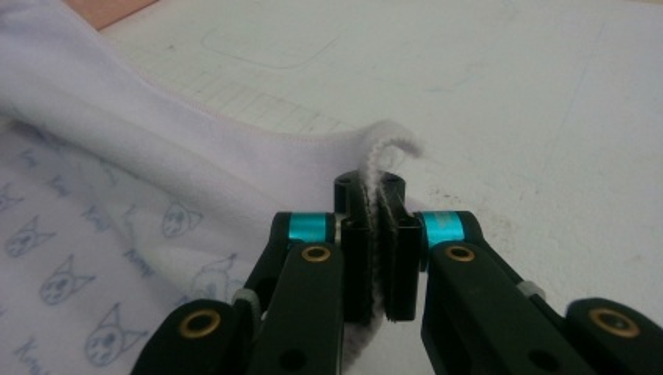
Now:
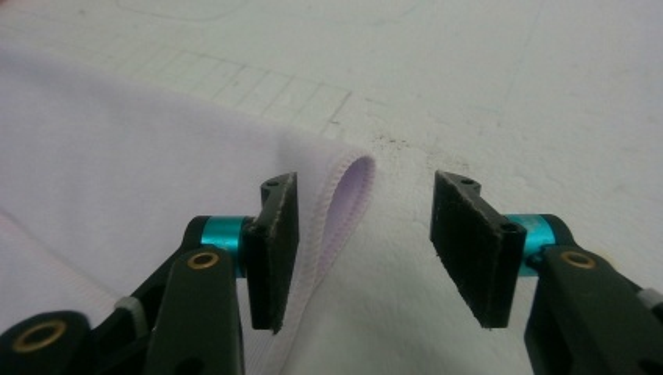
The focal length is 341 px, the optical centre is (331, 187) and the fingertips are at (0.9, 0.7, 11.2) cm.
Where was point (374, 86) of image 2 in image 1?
[431, 146]
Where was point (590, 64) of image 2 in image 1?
[617, 149]
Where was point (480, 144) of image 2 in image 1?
[521, 207]
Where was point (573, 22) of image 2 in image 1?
[603, 109]
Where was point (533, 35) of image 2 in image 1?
[569, 116]
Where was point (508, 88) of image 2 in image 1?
[546, 161]
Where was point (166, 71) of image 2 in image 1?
[249, 110]
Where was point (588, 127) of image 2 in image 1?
[613, 203]
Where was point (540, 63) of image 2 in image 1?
[574, 142]
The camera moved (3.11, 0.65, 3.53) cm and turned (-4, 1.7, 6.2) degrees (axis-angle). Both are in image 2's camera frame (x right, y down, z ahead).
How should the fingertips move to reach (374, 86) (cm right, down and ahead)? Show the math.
Match in image 1: (431, 146)
Lens distortion: small
Without the rotation = (431, 146) rotated by (4, -1.7, -6.2) degrees = (415, 112)
Disparity in x = 415 - 374 = 41 px
Pixels from centre = 415 - 331 = 84 px
Depth = (focal length * move right - pixels from centre * move ahead) / disparity = (341 * 3.11 - 84 * 3.53) / 41 = (1060.51 - 296.52) / 41 = 763.99 / 41 = 18.6 cm
Right of the camera = (x - centre x) * depth / focal length = (374 - 331) * 18.6 / 341 = 2.3 cm
Down from the camera = (y - centre y) * depth / focal length = (86 - 187) * 18.6 / 341 = -5.5 cm
Offset = (right, down, depth) - fingertips = (2.3, -5.5, 18.6) - (0.9, 0.7, 11.2) = (1.4, -6.2, 7.4) cm
Between the fingers? no
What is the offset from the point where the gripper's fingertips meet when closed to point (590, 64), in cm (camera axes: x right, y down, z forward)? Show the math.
Match in image 1: (617, 149)
Lens distortion: small
Without the rotation = (617, 149) rotated by (4, -1.7, -6.2) degrees = (597, 96)
Disparity in y = 96 - 64 = 32 px
Pixels from centre = 96 - 187 = -91 px
Depth = (focal length * move down - pixels from centre * move ahead) / disparity = (341 * 0.65 - (-91) * 3.53) / 32 = (221.65 - (-321.23)) / 32 = 542.88 / 32 = 17.0 cm
Right of the camera ≈ 13.1 cm
Down from the camera ≈ -6.2 cm
Offset = (right, down, depth) - fingertips = (13.1, -6.2, 17.0) - (0.9, 0.7, 11.2) = (12.2, -6.9, 5.8) cm
Between the fingers? no
